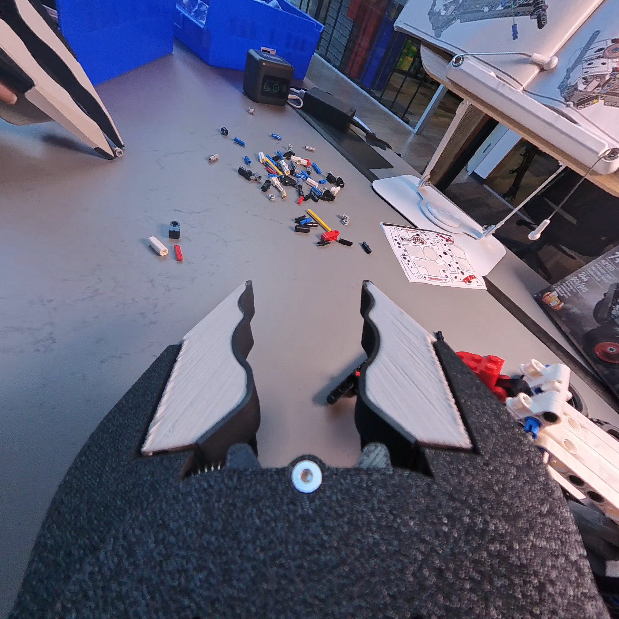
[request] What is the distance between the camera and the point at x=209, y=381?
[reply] 7.7 cm
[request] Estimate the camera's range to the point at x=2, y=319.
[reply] 14.8 cm
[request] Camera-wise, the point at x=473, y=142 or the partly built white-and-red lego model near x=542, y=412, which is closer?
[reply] the partly built white-and-red lego model near x=542, y=412
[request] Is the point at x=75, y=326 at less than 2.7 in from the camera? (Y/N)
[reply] N
